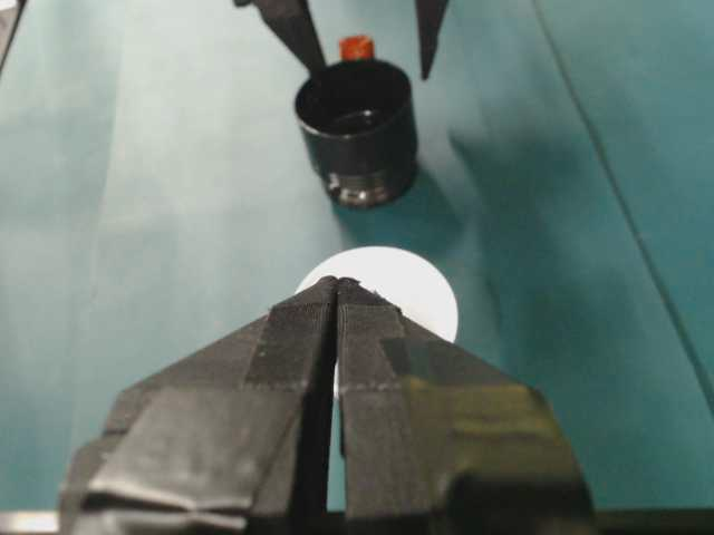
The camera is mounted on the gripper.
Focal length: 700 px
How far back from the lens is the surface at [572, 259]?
Looks like 40.0 cm.
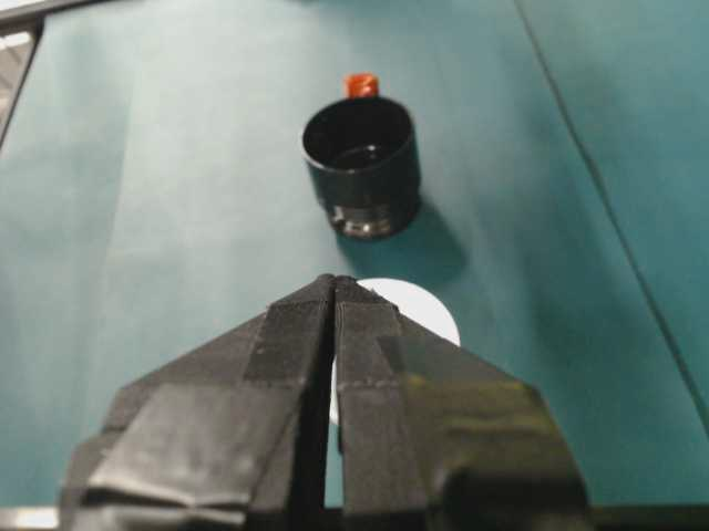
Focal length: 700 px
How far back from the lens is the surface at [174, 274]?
Looks like 46.7 cm.
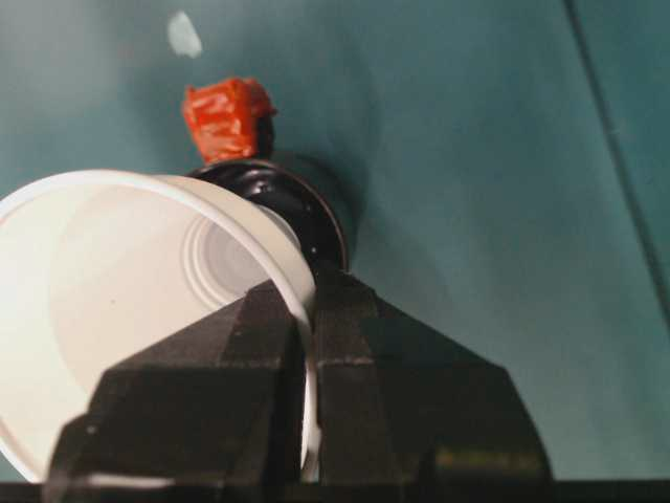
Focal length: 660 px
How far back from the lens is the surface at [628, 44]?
Looks like 25.8 cm.
